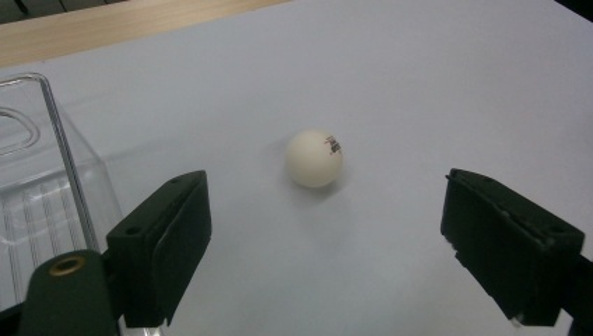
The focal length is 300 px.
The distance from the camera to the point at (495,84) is 31.0cm.
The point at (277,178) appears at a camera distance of 22.2cm.
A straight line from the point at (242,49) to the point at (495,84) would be 25.9cm long.
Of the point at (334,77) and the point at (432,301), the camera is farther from the point at (334,77).
